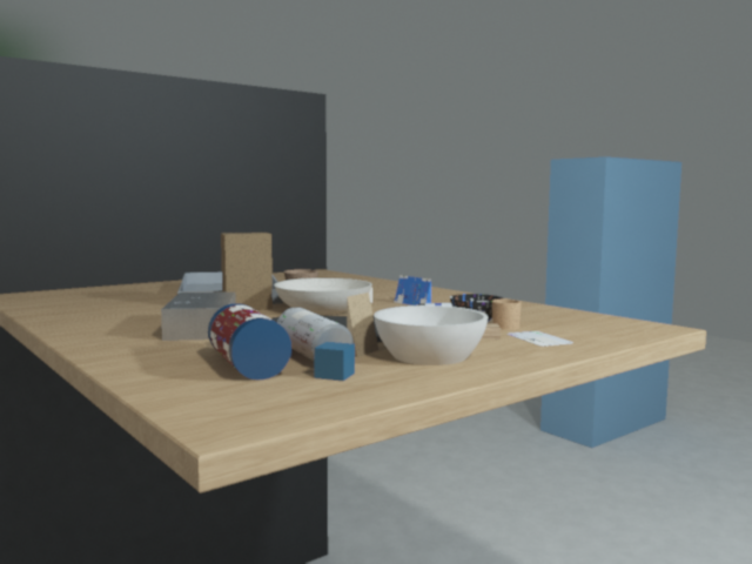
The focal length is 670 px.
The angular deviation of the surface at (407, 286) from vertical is 17 degrees.
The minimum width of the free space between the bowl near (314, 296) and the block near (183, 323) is 2.9 inches.
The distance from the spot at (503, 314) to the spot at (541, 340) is 3.5 inches.
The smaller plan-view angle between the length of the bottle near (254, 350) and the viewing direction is 26 degrees.
